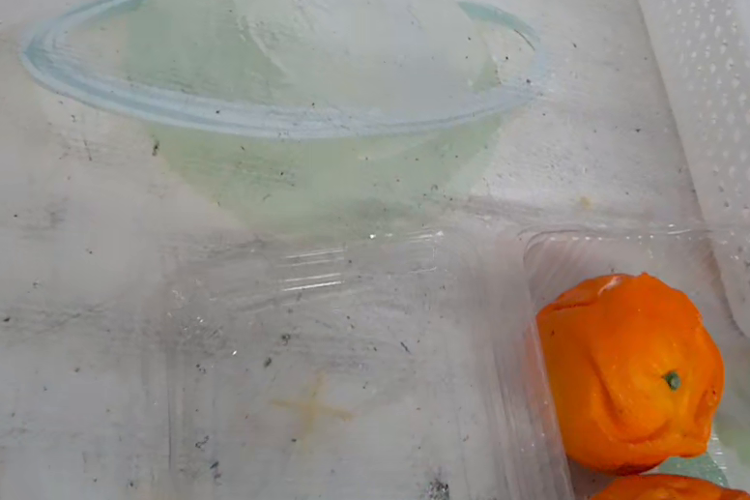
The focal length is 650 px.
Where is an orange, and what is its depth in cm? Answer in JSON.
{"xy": [629, 348], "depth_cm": 24.4}
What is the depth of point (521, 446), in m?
0.27
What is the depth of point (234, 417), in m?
0.24
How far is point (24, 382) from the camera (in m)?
0.23
